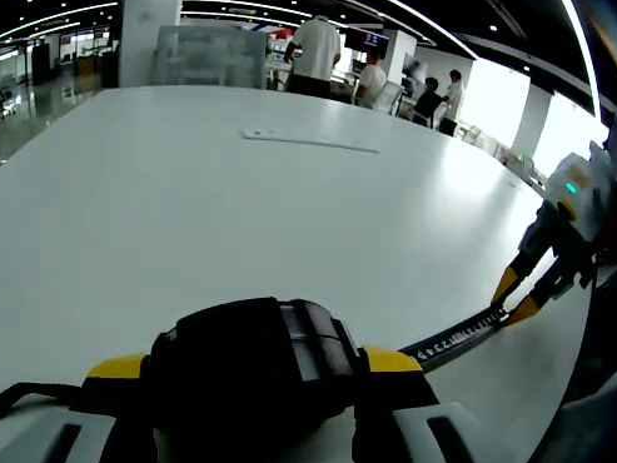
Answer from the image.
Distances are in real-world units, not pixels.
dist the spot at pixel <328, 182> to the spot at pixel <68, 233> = 30 cm
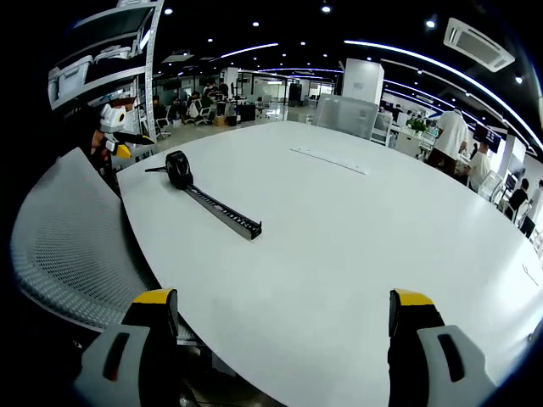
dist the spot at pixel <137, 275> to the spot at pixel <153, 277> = 3 cm
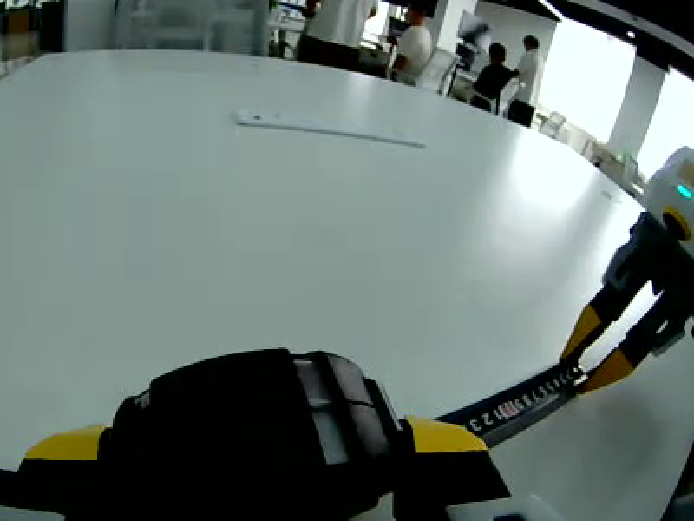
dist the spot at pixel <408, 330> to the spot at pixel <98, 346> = 17 cm
